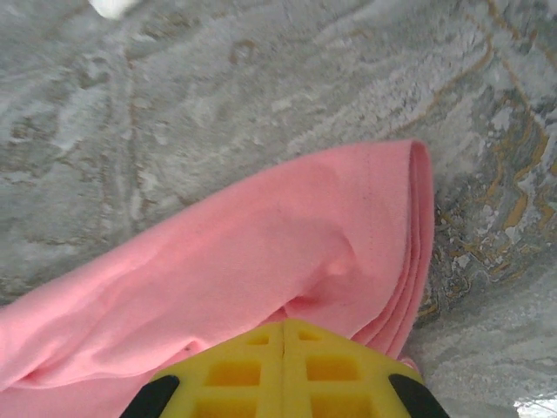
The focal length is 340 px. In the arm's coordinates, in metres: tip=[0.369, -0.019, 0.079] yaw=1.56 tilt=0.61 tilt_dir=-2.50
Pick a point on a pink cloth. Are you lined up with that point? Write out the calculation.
Pink cloth: pixel (319, 239)
Going straight down, the gripper lands at: (332, 296)
Gap right in the picture: about -0.005 m
Gap up in the picture: about 0.023 m
Picture right, in the arm's axes = (cos(yaw), sin(yaw)) = (cos(1.56), sin(1.56)) = (0.011, 1.000)
Picture up, in the arm's axes = (-sin(yaw), cos(yaw)) = (-1.000, 0.011)
Move = gap right * picture right + gap up * picture up = -0.005 * (0.011, 1.000) + 0.023 * (-1.000, 0.011) = (-0.023, -0.005) m
Goal = tip + move = (0.369, -0.019) + (-0.023, -0.005) = (0.346, -0.024) m
Distance to move = sqrt((-0.023)^2 + (-0.005)^2) = 0.024 m
Lined up (within 0.02 m)? 0.024 >= 0.02, so no
